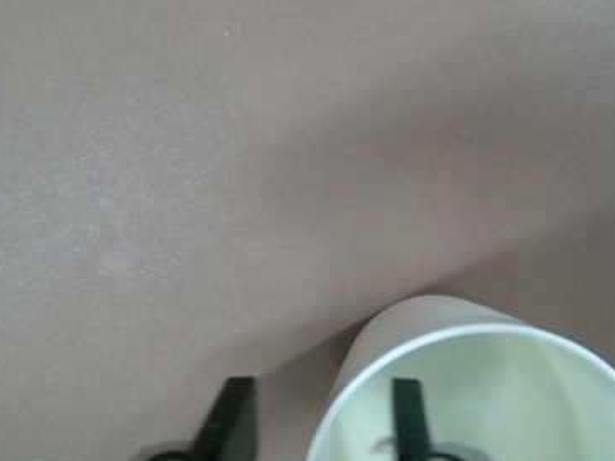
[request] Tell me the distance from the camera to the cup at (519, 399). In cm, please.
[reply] 20.3 centimeters
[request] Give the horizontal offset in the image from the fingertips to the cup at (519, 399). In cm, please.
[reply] right by 5.9 centimeters
